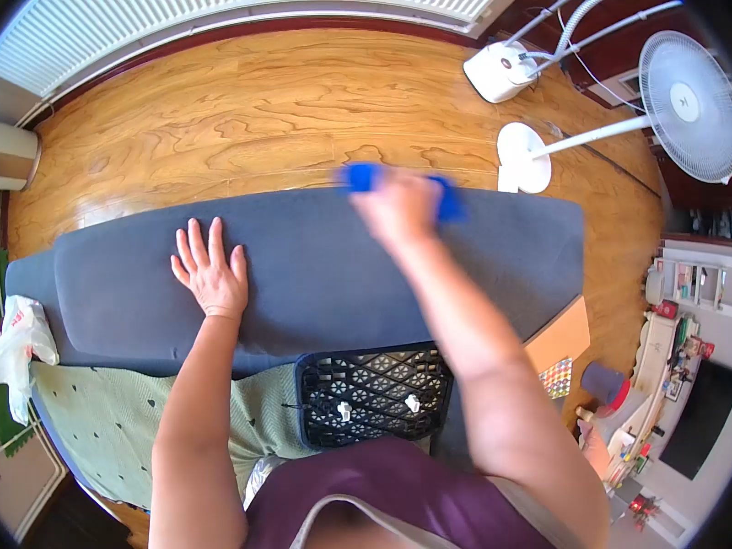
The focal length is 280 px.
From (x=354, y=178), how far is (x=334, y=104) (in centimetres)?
82.3

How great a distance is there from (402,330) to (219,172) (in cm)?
91.7

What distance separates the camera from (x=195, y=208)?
1.142 feet

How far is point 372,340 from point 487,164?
1.11 metres

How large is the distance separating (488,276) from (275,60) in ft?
3.85

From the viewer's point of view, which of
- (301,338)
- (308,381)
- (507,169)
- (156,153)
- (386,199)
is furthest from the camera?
(507,169)

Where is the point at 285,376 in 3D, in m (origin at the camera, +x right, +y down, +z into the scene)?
(-0.182, 0.233, 0.593)

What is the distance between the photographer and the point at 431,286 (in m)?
0.34

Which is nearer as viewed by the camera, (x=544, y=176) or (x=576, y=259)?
(x=576, y=259)

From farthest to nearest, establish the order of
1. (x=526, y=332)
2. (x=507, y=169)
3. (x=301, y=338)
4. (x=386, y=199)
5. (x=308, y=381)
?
(x=507, y=169) → (x=308, y=381) → (x=526, y=332) → (x=301, y=338) → (x=386, y=199)

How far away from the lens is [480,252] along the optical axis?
44.1cm

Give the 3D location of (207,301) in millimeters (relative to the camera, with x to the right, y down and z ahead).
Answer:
(-233, 40, 365)

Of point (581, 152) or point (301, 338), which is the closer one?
point (301, 338)

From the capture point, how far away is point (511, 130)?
1.16 m

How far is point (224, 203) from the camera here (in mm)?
359

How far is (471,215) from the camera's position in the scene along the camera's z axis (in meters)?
0.43

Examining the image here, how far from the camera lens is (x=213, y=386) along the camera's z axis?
27.8 centimetres

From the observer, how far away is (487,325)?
0.30 m

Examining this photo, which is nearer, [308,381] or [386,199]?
[386,199]

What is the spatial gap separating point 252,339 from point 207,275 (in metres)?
0.12

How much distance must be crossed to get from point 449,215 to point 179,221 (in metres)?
0.41

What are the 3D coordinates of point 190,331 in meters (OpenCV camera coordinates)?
(-0.278, 0.090, 0.376)

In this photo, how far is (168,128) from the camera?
83.2 cm
